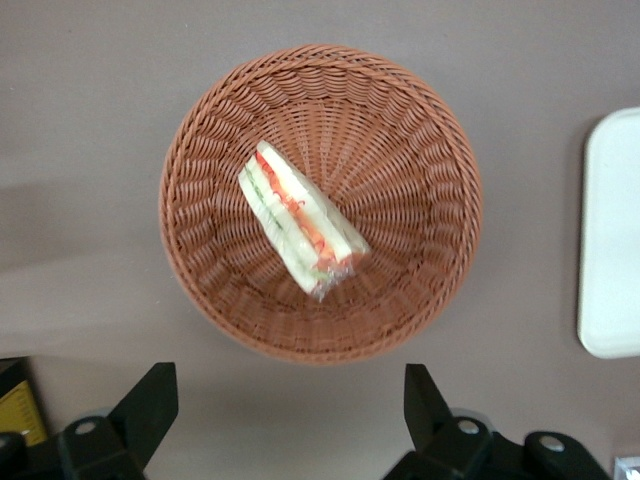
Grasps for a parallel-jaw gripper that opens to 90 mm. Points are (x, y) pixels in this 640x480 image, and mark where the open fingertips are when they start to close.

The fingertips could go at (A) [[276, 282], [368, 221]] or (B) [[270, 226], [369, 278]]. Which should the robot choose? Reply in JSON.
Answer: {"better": "A", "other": "slips"}

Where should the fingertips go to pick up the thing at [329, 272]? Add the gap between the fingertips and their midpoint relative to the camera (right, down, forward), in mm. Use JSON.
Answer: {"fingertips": [[269, 271], [347, 201]], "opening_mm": 85, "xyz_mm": [-12, -6, 308]}

